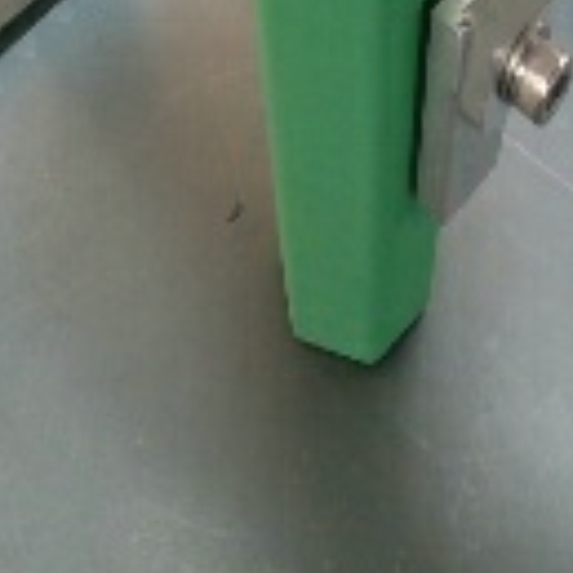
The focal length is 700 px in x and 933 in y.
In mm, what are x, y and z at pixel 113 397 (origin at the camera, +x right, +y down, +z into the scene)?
(-42, 20, 176)

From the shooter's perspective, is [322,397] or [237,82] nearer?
[322,397]

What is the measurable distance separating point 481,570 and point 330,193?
74mm

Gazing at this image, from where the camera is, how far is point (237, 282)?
187mm

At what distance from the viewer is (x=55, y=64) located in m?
0.219

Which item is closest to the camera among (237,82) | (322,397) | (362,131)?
(362,131)

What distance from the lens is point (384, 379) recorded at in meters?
0.175

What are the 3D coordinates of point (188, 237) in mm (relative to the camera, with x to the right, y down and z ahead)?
(-26, -10, 193)

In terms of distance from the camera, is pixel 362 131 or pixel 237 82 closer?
pixel 362 131

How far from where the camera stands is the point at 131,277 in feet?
0.619

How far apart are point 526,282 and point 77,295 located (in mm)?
120

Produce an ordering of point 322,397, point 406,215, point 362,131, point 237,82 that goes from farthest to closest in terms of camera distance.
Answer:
point 237,82 → point 322,397 → point 406,215 → point 362,131

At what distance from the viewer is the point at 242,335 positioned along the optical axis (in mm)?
181

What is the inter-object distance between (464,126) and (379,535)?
7.5cm

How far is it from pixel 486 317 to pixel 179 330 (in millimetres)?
80

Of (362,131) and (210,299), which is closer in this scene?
(362,131)

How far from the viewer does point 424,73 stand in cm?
12.5

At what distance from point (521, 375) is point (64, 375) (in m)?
0.115

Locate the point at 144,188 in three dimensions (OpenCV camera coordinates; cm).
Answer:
(-4.0, -2.1, 20.0)

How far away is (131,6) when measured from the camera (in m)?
0.228

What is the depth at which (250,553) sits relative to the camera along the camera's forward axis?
16.0cm

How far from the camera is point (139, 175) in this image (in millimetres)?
201
